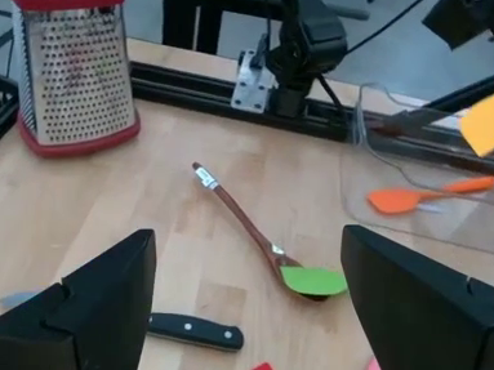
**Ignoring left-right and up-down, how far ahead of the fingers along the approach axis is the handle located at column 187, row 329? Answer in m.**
approximately 0.201 meters

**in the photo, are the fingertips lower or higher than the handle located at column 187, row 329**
higher

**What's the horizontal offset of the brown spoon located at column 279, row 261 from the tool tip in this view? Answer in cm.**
right 6.5 centimeters

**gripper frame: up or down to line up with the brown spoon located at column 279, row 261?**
down

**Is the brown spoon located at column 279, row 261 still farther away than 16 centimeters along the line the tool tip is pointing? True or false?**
true

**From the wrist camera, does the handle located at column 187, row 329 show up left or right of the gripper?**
left

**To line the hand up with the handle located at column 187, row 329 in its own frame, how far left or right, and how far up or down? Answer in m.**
left 0.028 meters, down 0.205 meters

